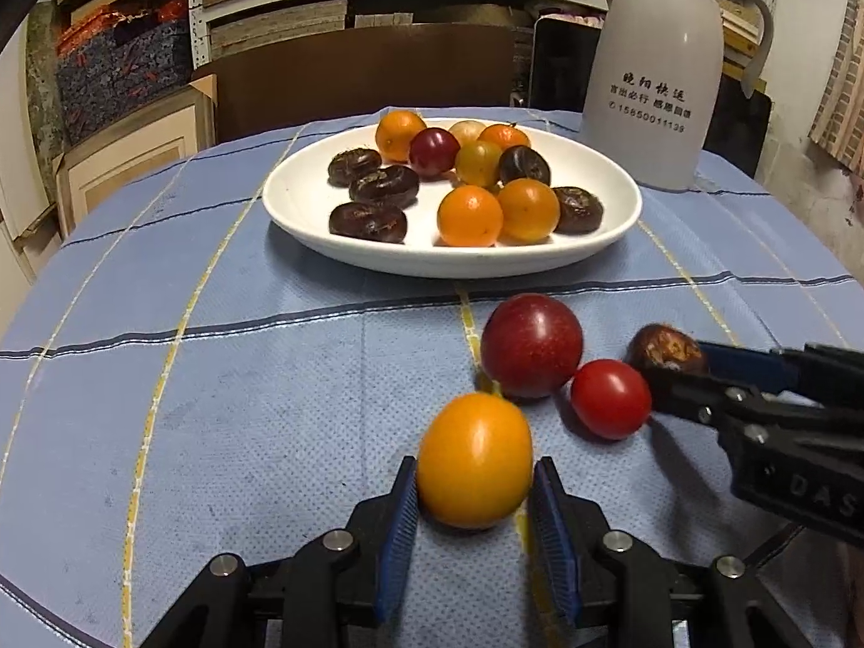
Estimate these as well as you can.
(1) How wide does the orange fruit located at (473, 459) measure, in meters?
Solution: About 0.034 m
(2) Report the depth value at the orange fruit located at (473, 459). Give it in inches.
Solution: About 4.1 in
